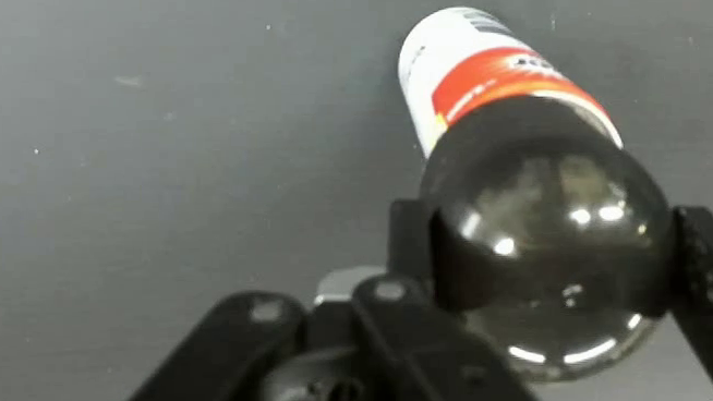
1. Need depth of the black lid seen at (x=550, y=202) from the camera. (in inches) Tell me briefly.
About 5.9 inches from the camera.
2. Straight-line distance, the black lid seen at (x=550, y=202) to the point at (x=331, y=169)? (in inches) Tell me briefly.
About 8.8 inches apart.
3. Distance from camera to the point at (x=382, y=174): does it exceed 30 inches?
nope
4. Which of the point at (x=410, y=64) and the point at (x=8, y=190) is at the front, depth-wise? Tell me briefly.
The point at (x=410, y=64), I think.
5. Distance from the point at (x=198, y=171) to the point at (x=8, y=190)? (in inches) Answer in a sentence.
The distance is about 3.3 inches.
6. What depth would a depth sensor at the camera report for the point at (x=439, y=375)? (in inches) Tell me briefly.
3.8 inches, roughly.
